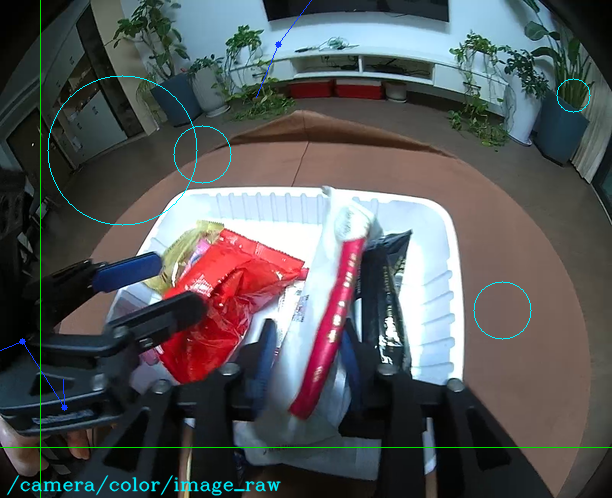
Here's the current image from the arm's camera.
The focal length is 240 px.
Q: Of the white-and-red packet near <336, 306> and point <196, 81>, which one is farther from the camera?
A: Point <196, 81>.
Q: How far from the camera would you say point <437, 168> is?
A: 0.23 m.
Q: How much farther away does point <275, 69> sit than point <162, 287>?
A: 1.11 m.
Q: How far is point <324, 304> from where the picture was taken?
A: 0.12 m.
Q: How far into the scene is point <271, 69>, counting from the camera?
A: 1.29 m.
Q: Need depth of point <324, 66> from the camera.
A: 1.33 m.
